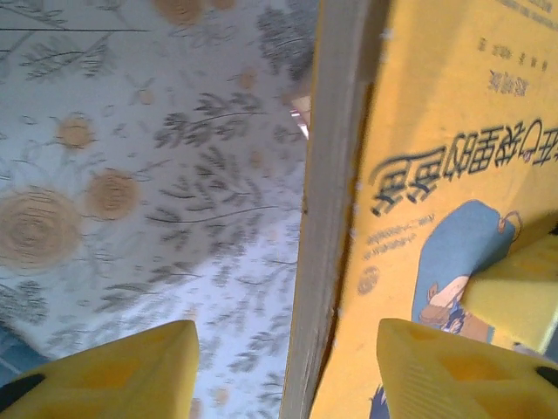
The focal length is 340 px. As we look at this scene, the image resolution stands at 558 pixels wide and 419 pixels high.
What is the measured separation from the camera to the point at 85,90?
7.26 inches

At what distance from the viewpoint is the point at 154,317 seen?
21.7 cm

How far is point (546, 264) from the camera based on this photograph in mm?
144

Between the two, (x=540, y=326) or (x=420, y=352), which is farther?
(x=540, y=326)

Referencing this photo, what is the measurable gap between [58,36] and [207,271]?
16.5 cm

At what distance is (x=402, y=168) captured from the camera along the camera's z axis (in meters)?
0.096

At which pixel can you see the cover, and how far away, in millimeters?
[445, 166], 107 millimeters

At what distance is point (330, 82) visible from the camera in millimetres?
87

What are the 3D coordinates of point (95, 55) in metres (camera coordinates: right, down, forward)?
(-0.104, -0.086, 0.187)

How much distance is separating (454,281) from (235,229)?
0.169 meters

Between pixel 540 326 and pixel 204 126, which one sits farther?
pixel 204 126

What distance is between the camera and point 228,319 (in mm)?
263

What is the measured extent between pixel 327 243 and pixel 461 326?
3.81 inches

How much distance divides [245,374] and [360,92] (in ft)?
0.850

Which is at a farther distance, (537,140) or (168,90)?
(168,90)

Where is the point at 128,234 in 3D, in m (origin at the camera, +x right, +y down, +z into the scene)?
(-0.092, 0.015, 0.204)

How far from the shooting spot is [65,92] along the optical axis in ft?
0.581

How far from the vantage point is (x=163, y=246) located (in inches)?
8.70
